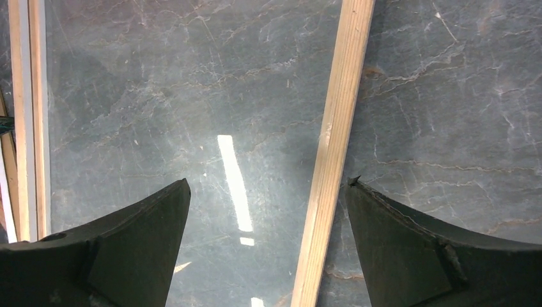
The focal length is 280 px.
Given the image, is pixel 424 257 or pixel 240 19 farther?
pixel 240 19

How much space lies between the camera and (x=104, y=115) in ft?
0.893

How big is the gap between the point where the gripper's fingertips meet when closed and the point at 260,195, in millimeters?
82

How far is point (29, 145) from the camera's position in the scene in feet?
0.975

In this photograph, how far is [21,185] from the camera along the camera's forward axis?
309 mm

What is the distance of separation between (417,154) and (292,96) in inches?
3.79

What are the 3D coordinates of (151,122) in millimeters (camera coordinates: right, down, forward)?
(-109, -30, 255)

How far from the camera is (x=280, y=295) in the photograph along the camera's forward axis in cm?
23.6

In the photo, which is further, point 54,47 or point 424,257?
point 54,47

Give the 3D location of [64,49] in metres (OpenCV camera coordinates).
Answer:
(-0.207, -0.106, 0.277)

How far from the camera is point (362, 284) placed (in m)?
0.211

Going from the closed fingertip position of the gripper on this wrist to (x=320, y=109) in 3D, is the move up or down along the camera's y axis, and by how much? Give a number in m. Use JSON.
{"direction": "up", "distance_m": 0.050}

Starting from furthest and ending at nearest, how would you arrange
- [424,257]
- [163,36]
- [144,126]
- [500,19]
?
[144,126] > [163,36] > [500,19] > [424,257]

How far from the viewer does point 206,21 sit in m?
0.222

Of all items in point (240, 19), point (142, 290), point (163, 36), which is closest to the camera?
point (142, 290)

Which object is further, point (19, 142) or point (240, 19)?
point (19, 142)

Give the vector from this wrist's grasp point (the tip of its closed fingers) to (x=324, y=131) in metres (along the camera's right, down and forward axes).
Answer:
(0.041, -0.033, 0.050)

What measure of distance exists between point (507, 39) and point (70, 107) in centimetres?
37.1

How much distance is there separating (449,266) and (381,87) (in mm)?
147

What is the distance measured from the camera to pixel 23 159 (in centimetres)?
29.9

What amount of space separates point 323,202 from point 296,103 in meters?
0.075

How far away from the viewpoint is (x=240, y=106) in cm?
22.3

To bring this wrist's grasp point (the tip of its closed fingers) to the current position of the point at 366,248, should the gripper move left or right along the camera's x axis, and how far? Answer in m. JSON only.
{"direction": "right", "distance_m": 0.043}

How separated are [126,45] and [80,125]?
10.0 cm

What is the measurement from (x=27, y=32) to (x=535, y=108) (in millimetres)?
424

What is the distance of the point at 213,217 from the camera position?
0.810 feet

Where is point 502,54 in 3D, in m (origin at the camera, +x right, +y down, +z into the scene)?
(0.139, -0.060, 0.164)
